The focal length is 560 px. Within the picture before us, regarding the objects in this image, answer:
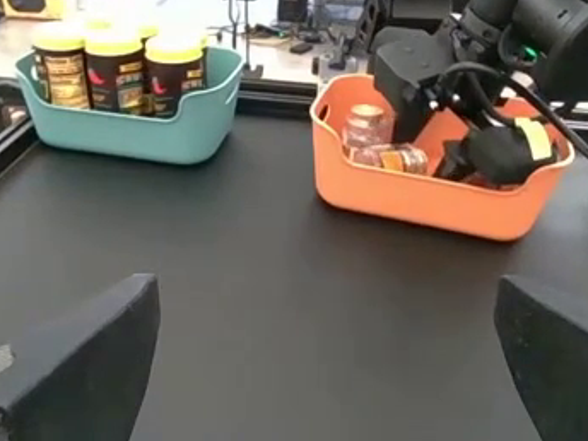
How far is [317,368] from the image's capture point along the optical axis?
0.334 meters

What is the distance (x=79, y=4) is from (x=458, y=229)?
3.615 metres

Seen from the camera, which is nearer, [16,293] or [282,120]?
[16,293]

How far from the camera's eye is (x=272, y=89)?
2.227ft

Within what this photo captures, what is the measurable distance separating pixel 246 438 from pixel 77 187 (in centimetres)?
29.4

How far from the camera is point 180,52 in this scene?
1.601 feet

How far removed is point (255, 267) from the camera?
410mm

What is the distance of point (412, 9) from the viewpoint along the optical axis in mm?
554

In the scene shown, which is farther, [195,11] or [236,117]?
[195,11]

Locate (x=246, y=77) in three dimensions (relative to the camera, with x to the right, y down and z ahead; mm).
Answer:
(-61, -181, 701)

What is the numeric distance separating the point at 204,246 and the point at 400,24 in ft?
1.023

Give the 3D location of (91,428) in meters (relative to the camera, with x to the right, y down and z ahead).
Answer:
(-0.028, 0.029, 0.075)

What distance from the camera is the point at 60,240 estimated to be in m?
0.417

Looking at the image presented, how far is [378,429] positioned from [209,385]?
0.097m

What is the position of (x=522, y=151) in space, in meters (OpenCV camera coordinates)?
(0.162, -0.049, 0.399)

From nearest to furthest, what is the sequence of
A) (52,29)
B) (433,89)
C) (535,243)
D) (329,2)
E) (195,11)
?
(433,89) → (535,243) → (52,29) → (195,11) → (329,2)

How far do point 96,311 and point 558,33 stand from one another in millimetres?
333

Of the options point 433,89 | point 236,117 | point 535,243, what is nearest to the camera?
point 433,89

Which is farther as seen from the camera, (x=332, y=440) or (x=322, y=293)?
(x=322, y=293)

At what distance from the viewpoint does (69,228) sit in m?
0.431

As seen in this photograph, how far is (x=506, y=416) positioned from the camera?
31.5cm

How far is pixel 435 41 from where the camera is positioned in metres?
0.422

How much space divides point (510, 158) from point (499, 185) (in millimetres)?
21
